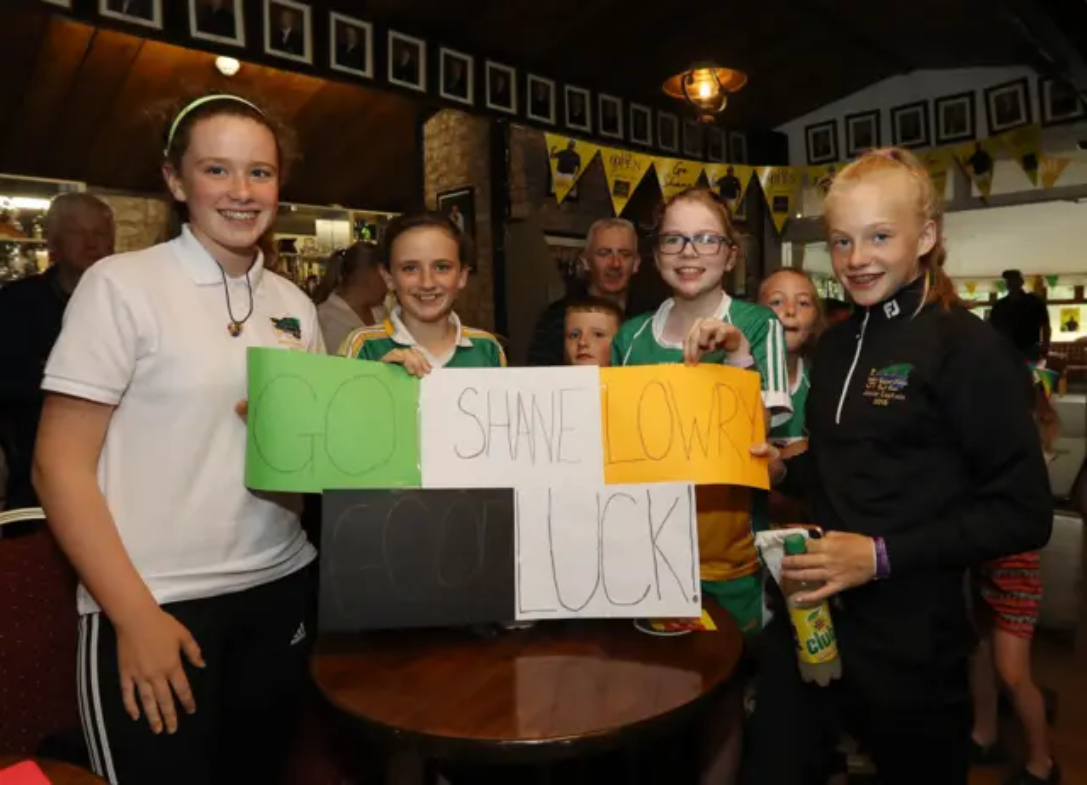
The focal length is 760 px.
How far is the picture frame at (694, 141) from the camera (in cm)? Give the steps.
Opposite edges: (692, 120), (693, 157)
Actual span ≈ 32.1 cm
Apparent span = √((693 - 692)² + (157 - 120)²) = 37 px
Depth = focal length · actual span / apparent span = 760 · 32.1 / 37 = 659.4 cm
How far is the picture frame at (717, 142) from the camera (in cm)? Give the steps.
Opposite edges: (717, 126), (717, 162)
Actual span ≈ 31.2 cm
Apparent span = 162 - 126 = 36 px
Depth = focal length · actual span / apparent span = 760 · 31.2 / 36 = 658.7 cm
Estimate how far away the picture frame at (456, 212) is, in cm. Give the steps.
Opposite edges: (469, 186), (469, 238)
Actual span ≈ 35.4 cm
Apparent span = 238 - 186 = 52 px
Depth = focal length · actual span / apparent span = 760 · 35.4 / 52 = 517.4 cm
